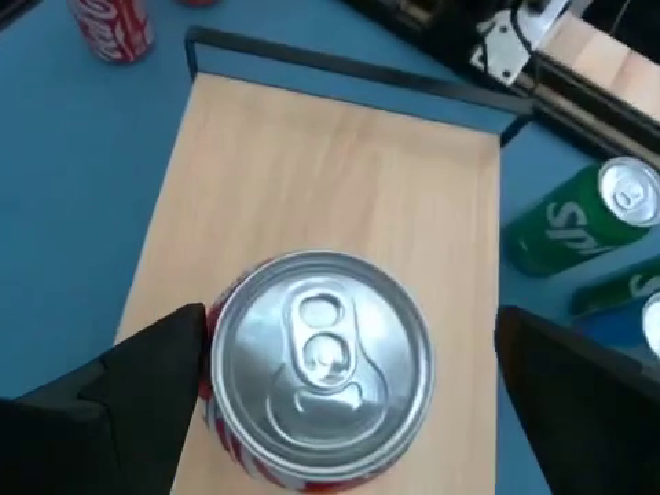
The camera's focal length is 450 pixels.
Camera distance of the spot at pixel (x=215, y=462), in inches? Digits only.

7.9

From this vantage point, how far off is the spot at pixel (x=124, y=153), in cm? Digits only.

40.1

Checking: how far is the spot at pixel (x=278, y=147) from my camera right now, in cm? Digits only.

26.0

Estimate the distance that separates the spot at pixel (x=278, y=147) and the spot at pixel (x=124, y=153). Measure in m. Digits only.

0.215

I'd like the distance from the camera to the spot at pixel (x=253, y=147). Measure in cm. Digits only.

25.8

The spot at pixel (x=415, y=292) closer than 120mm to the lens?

No

